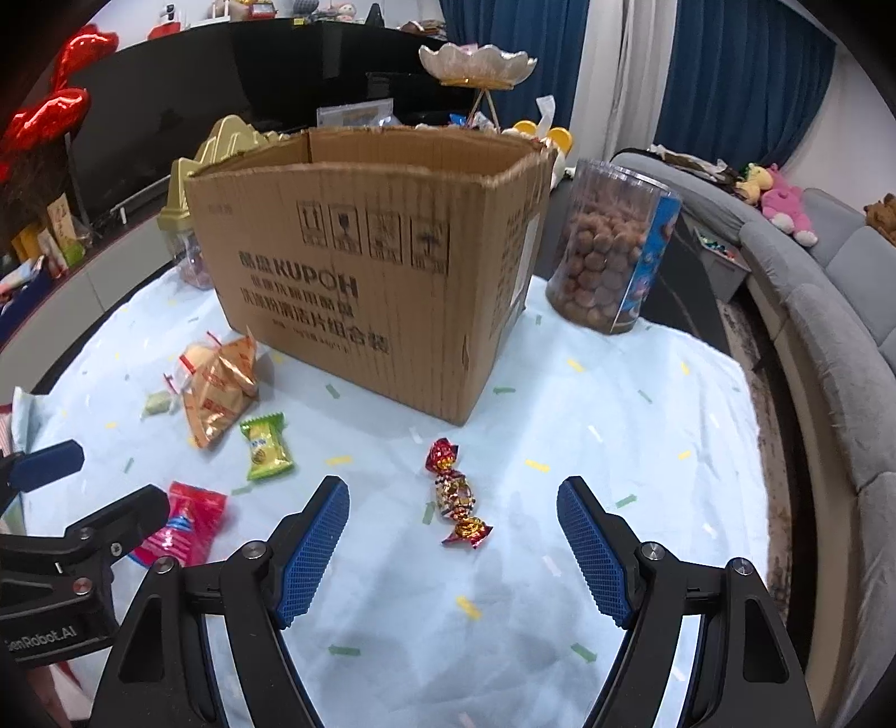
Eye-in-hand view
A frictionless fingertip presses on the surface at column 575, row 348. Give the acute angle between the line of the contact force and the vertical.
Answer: 0 deg
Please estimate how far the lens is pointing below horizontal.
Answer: 45 deg
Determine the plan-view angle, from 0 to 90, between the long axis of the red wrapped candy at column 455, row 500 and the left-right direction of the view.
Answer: 70 deg
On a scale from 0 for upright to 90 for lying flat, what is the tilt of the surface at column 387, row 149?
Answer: 3 deg
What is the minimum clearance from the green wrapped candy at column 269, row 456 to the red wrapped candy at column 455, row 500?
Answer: 8.0 centimeters
